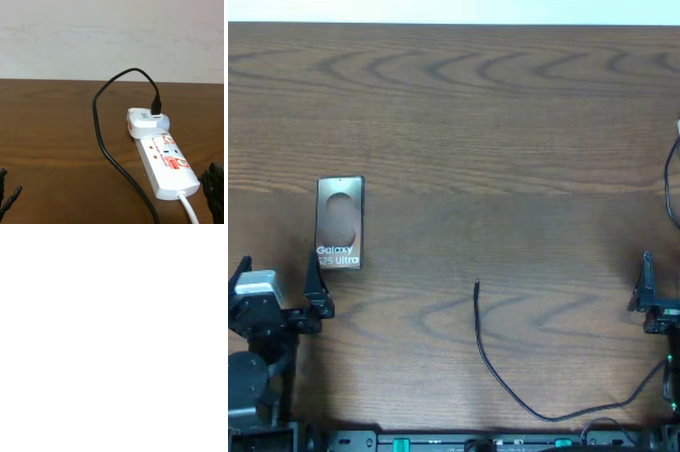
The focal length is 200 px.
<question>Forward distance along the gripper's pointing direction, fingertips to the strip at pixel (166, 164)? Use centimeters.</question>
<answer>Approximately 16.9 cm.</answer>
<question>Would the gripper have to move left or right to meet the strip at pixel (166, 164)?</question>
<answer>Easy: right.</answer>
